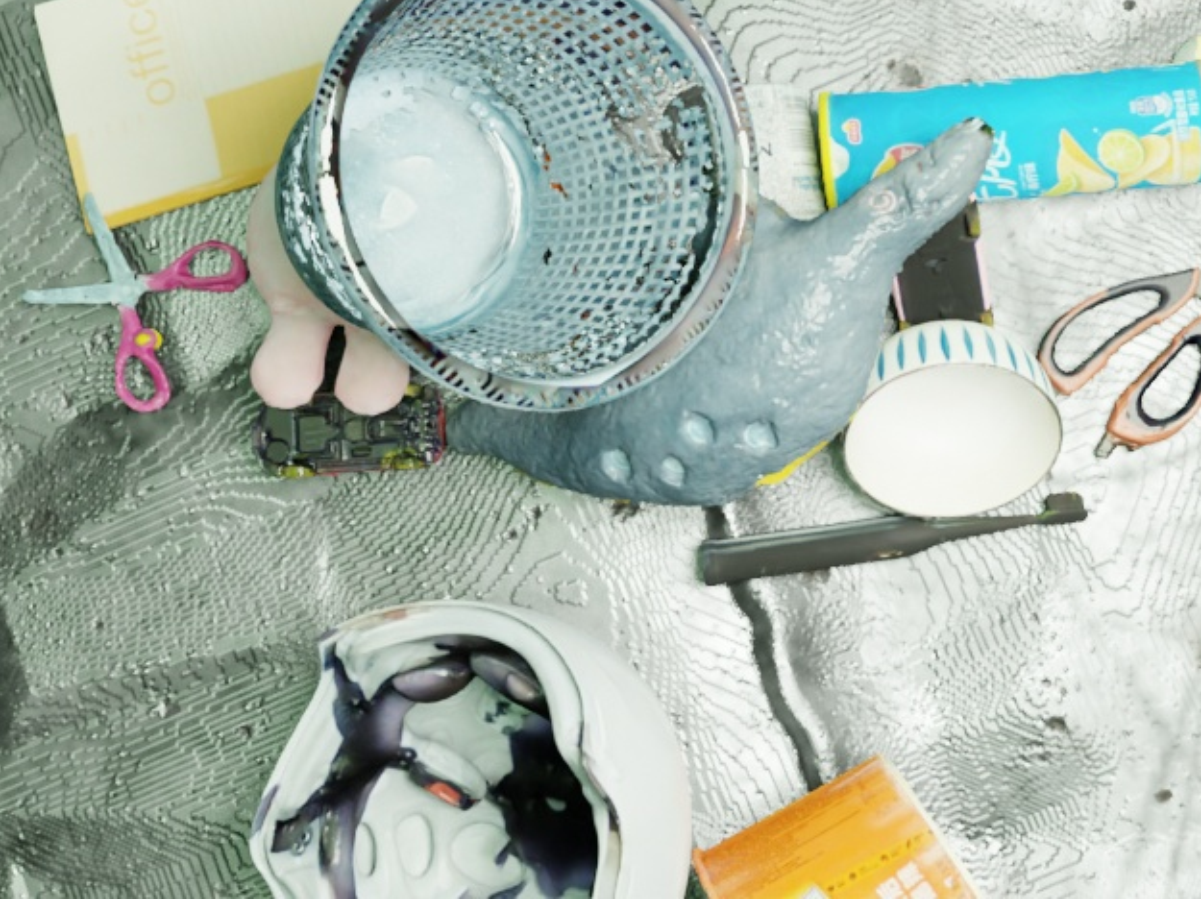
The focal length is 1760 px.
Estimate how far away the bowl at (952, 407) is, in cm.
94.4
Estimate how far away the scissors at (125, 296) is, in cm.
102.2
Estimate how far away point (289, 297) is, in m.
0.965
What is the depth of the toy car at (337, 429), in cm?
99.4
